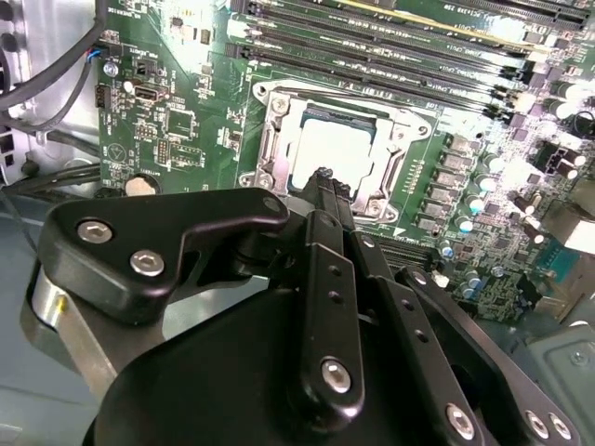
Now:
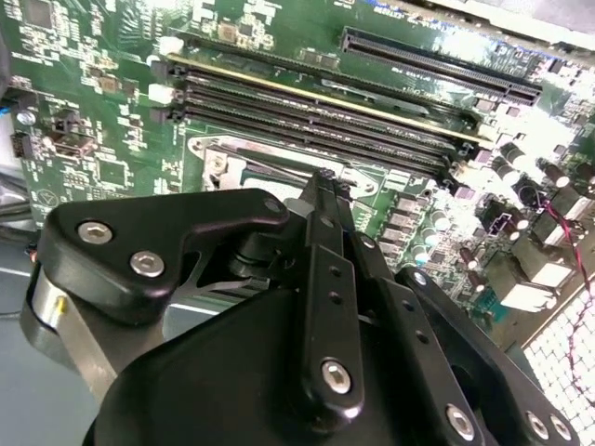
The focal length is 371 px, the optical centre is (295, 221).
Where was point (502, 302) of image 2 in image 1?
[566, 244]
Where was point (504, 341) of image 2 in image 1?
[570, 298]
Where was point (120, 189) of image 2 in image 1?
[185, 140]
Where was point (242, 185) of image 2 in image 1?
[301, 127]
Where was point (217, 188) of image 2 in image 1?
[277, 132]
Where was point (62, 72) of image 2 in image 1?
[148, 24]
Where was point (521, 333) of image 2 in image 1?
[588, 284]
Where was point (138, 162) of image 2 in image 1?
[205, 111]
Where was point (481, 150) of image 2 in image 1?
[533, 74]
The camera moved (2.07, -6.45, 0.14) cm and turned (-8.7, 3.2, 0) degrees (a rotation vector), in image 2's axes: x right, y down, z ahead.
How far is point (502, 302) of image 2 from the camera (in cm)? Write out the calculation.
In image 1: (566, 244)
Lens distortion: small
Corrected for the turn = (566, 244) rotated by (8.7, -3.2, 0) degrees = (536, 188)
Parallax in y = 188 - 302 = -114 px
Pixels from centre = 188 - 221 = -33 px
Depth = (focal length * move down - pixels from centre * move ahead) / parallax = (371 * (-6.45) - (-33) * 0.14) / (-114) = (-2392.95 - (-4.62)) / (-114) = -2388.33 / (-114) = 21.0 cm
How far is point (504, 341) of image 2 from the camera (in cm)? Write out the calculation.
In image 1: (570, 298)
Lens distortion: small
Corrected for the turn = (570, 298) rotated by (8.7, -3.2, 0) degrees = (534, 239)
Parallax in y = 239 - 341 = -102 px
Pixels from centre = 239 - 221 = 18 px
Depth = (focal length * move down - pixels from centre * move ahead) / parallax = (371 * (-6.45) - 18 * 0.14) / (-102) = (-2392.95 - 2.52) / (-102) = -2395.47 / (-102) = 23.5 cm
